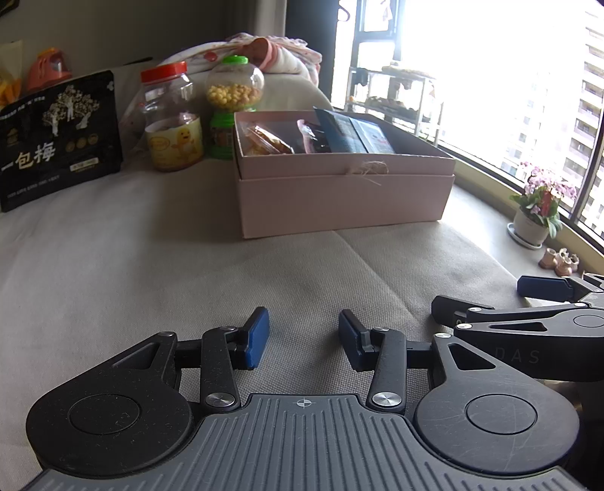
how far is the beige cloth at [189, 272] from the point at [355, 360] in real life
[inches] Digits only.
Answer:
5.4
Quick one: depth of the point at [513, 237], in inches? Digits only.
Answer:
53.1
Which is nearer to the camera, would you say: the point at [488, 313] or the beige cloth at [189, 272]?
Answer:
point at [488, 313]
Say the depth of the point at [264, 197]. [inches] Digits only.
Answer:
8.1
